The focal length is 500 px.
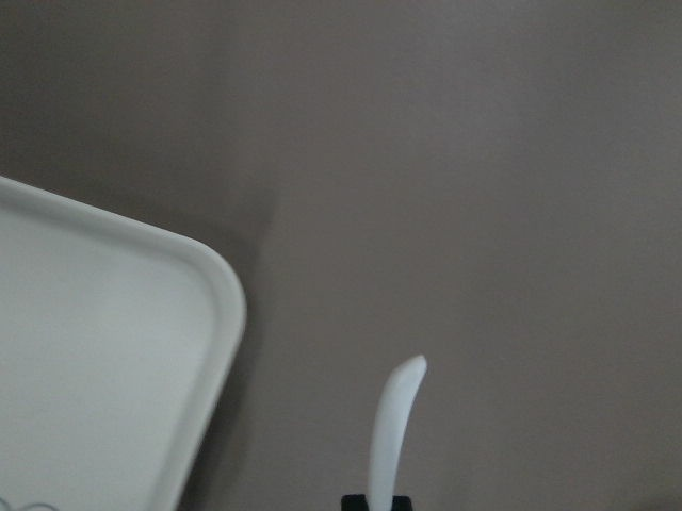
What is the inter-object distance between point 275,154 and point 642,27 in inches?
9.05

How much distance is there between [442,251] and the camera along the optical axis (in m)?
0.252

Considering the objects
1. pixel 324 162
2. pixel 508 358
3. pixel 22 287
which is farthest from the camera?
pixel 508 358

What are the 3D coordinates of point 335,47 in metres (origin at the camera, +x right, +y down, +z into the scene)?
(-0.003, -0.100, 0.234)

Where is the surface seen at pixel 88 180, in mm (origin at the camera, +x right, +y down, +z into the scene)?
(-105, -32, 205)

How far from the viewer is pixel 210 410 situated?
21.3 centimetres

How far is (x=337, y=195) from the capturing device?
23.5cm

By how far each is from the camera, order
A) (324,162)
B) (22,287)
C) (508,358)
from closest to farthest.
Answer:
(22,287) → (324,162) → (508,358)

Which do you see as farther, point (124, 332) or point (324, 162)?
point (324, 162)

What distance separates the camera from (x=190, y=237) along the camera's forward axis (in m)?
0.217

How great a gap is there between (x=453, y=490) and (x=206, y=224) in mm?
183

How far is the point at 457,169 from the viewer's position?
25.3 cm

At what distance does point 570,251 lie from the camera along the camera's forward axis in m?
0.274

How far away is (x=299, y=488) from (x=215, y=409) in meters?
0.056

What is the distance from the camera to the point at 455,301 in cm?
25.4

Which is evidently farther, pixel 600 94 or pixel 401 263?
pixel 600 94

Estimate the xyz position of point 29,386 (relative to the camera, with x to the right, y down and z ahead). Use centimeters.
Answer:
(-12.6, 5.2, 19.9)

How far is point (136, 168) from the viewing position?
8.28 inches

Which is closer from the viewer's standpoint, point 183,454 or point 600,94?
point 183,454

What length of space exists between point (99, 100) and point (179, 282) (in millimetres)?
82

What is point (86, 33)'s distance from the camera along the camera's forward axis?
0.668ft

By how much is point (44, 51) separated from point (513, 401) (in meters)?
0.274

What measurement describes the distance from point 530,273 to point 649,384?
4.24 inches
